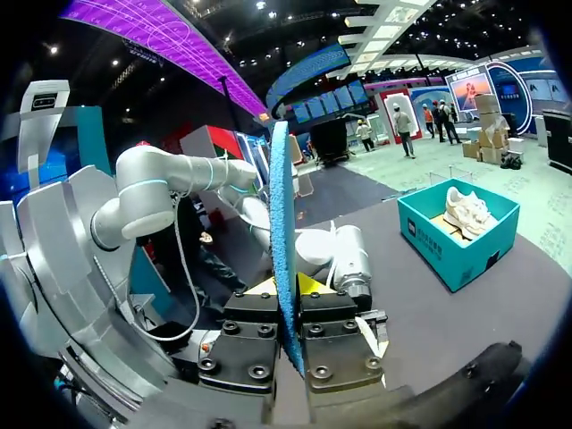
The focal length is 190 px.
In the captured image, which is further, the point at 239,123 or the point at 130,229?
the point at 239,123

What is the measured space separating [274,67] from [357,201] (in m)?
6.193

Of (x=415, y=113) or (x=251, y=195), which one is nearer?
(x=251, y=195)

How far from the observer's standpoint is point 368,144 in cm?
715.1

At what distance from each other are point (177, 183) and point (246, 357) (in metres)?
0.437

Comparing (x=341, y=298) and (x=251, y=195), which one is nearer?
(x=341, y=298)

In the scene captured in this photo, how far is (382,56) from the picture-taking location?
5.432m

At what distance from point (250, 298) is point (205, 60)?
7596mm

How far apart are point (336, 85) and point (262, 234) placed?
8.338m

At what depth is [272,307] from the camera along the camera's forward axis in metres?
0.078

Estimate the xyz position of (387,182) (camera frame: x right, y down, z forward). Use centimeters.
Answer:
(201.8, -47.3, 355.2)

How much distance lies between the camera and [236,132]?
20.933 ft

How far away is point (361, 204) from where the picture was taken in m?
3.162

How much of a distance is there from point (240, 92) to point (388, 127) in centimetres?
622.7

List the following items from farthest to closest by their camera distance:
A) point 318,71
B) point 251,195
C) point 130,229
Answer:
point 318,71 → point 251,195 → point 130,229

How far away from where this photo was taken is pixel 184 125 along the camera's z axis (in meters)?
5.760

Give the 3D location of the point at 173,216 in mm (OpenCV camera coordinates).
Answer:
(-254, 24, 358)

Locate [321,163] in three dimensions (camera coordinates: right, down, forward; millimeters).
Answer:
(1248, -1708, 7422)

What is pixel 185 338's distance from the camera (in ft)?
2.261

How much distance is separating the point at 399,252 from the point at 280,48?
7.309 metres

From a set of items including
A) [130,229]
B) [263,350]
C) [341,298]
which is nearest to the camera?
[263,350]

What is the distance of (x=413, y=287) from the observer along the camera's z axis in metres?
0.390

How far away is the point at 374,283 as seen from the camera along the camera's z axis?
18.64 inches
